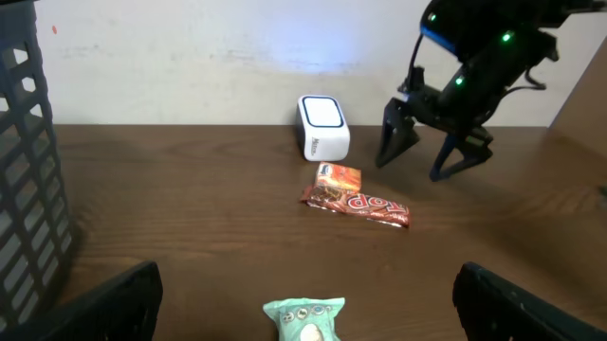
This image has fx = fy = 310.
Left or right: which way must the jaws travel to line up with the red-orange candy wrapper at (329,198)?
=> right
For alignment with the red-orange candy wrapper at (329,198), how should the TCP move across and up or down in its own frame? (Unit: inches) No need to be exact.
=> right: 1 inch, down: 7 inches
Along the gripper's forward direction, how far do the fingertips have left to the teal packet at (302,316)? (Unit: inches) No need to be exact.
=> about 5 inches
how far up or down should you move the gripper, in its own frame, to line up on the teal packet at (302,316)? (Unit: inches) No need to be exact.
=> down: 7 inches
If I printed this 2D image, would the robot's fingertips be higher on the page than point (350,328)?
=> yes
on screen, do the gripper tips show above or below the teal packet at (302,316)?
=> above
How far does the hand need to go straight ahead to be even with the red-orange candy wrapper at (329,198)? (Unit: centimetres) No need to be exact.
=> about 34 centimetres
